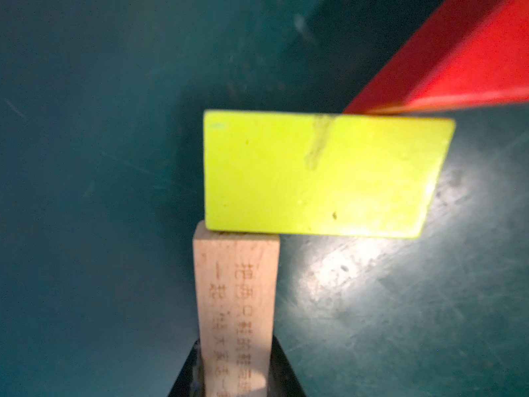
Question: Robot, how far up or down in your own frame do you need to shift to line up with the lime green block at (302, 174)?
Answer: You need 6.9 cm up.

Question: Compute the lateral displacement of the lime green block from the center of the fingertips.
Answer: Should be 1.7 cm right.

